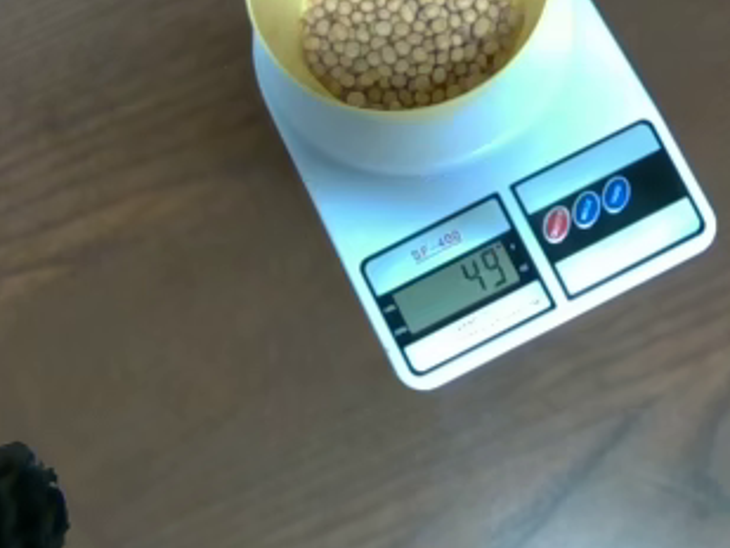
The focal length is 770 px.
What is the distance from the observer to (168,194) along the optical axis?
0.372 metres

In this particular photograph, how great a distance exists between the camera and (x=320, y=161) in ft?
1.097

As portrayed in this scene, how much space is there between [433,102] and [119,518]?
22.8cm

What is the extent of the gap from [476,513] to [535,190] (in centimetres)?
14.0

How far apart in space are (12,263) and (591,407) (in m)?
0.278

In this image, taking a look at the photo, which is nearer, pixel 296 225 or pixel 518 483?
pixel 518 483

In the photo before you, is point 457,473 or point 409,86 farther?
point 457,473

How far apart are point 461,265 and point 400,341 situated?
41 mm

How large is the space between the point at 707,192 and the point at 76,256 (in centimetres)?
29.4

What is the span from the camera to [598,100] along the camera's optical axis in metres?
0.323

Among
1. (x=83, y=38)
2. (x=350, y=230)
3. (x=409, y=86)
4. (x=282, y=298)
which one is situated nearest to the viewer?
(x=409, y=86)

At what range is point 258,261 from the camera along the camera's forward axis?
36.1 centimetres

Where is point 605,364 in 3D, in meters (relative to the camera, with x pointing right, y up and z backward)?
(0.105, -0.039, -0.329)

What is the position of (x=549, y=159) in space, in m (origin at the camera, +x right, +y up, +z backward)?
(0.079, 0.049, -0.323)

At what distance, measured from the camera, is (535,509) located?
0.325 metres

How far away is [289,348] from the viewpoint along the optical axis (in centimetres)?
35.2

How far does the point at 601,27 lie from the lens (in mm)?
328

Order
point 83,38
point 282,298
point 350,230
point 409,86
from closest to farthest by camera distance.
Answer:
point 409,86 < point 350,230 < point 282,298 < point 83,38

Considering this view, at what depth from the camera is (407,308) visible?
12.90 inches

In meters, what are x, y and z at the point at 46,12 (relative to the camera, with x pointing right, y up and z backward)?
(-0.163, 0.135, -0.398)

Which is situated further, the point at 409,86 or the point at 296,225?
the point at 296,225

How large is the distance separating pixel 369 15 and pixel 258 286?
132 millimetres

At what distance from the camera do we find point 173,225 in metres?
0.370
